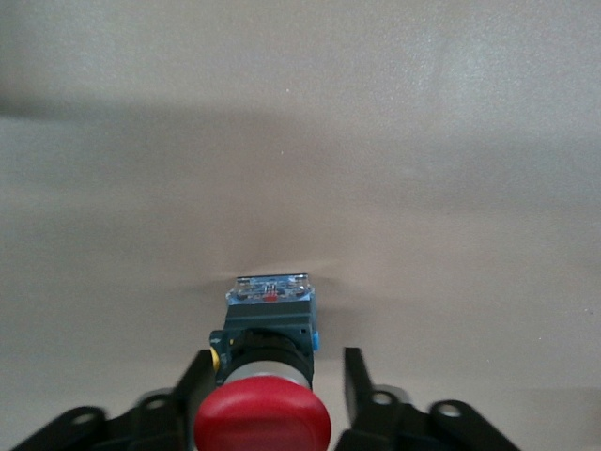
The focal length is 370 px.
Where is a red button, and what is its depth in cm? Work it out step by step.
Pixel: (259, 412)
Endpoints: (197, 413), (327, 413)
Size in pixels = 327 - 197 = 130 px
Real size ≈ 3.6 cm
Depth = focal length × real size / size in pixels = 370 × 3.6 / 130 = 10.2 cm
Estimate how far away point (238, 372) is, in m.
0.109
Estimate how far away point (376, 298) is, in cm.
17.3
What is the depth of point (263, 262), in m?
0.164
